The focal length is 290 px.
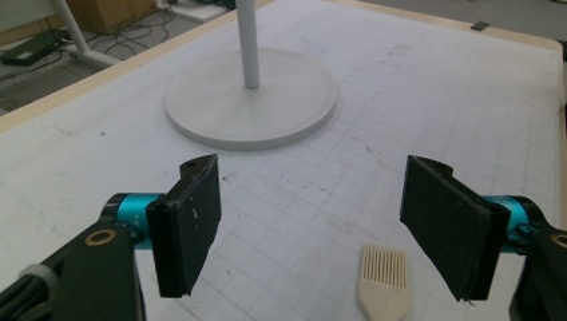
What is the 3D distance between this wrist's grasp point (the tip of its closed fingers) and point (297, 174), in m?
0.16

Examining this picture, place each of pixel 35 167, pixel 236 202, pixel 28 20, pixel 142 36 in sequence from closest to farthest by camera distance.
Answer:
pixel 236 202, pixel 35 167, pixel 28 20, pixel 142 36

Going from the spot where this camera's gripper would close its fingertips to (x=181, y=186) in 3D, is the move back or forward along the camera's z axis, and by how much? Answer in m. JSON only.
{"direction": "back", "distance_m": 0.034}

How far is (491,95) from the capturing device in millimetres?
364

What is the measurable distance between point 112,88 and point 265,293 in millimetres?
329

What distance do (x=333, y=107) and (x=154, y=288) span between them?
248 mm

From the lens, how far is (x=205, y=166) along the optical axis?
0.309 feet

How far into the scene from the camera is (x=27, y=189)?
25.8 cm

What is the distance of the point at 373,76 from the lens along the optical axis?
1.290ft

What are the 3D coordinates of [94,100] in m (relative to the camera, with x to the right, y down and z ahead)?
(-0.233, -0.073, 0.354)

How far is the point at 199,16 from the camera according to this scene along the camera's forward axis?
2035 mm

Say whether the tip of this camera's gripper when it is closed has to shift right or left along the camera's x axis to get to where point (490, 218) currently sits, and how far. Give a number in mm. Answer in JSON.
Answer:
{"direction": "right", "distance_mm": 38}

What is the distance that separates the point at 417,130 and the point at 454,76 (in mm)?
144

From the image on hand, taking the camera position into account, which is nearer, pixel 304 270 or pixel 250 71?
pixel 304 270

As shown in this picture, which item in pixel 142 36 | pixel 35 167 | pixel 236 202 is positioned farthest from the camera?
pixel 142 36

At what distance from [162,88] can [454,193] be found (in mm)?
372

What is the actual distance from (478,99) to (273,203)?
0.30 metres

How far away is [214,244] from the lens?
0.22 metres

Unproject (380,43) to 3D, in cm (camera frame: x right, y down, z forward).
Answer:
(15.7, -18.9, 46.8)

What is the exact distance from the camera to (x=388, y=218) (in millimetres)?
238

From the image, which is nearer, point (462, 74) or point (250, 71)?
point (250, 71)

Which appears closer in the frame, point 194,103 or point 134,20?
point 194,103

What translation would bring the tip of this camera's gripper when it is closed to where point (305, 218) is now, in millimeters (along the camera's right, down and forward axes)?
(8, 40, 124)

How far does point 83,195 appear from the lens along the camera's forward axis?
25.3 cm

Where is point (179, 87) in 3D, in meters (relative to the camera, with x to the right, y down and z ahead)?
(-0.127, -0.089, 0.356)

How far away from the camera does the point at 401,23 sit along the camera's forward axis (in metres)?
0.53

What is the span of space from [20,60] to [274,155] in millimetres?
2044
